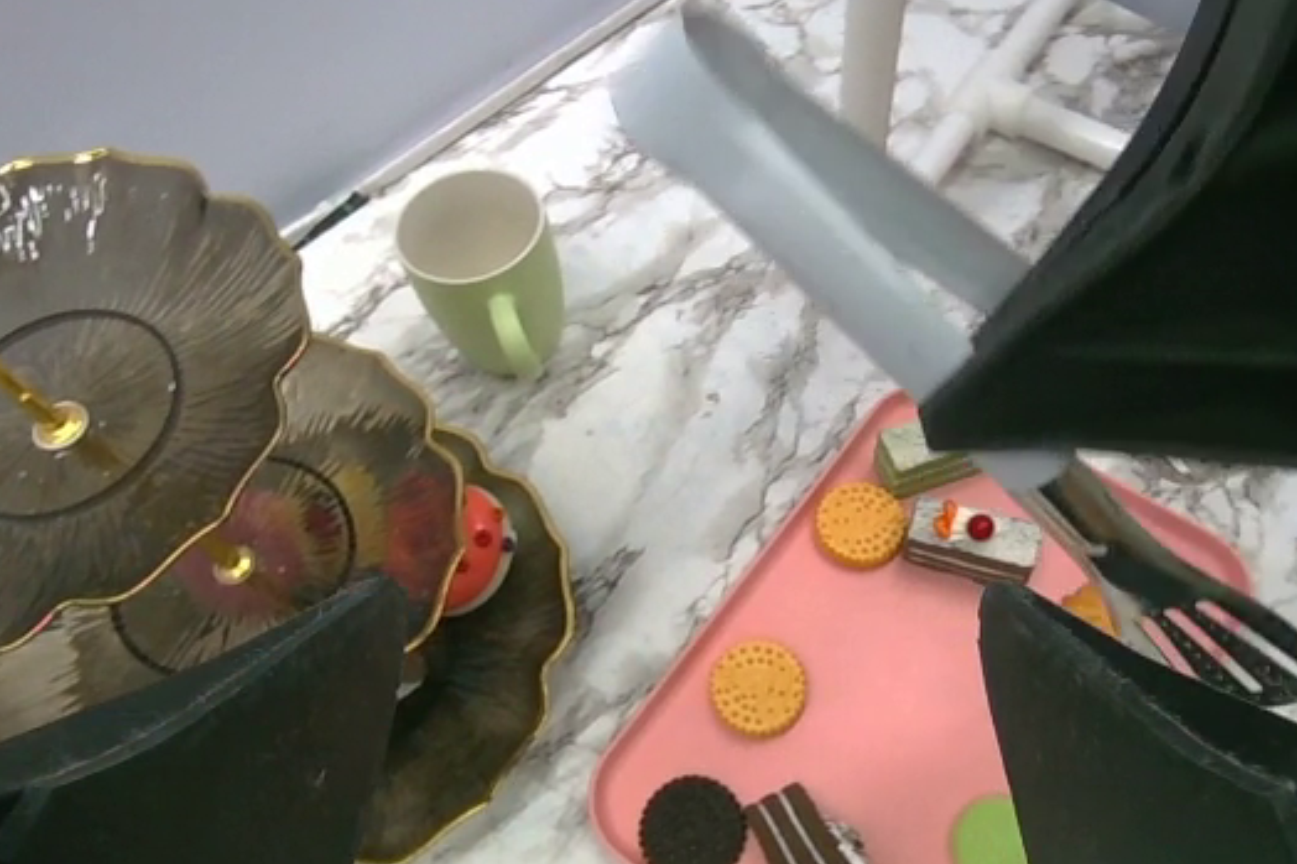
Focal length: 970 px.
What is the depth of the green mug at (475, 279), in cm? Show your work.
Actual size: about 7.4 cm
Edge pixels: (420, 296), (556, 257)
Apparent size = sqrt((556 - 420)^2 + (296 - 257)^2) = 141 px
Distance from the camera = focal length * actual size / apparent size = 970 * 7.4 / 141 = 50.9 cm
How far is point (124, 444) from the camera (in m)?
0.30
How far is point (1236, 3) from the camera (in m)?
0.15
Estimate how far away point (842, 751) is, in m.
0.47
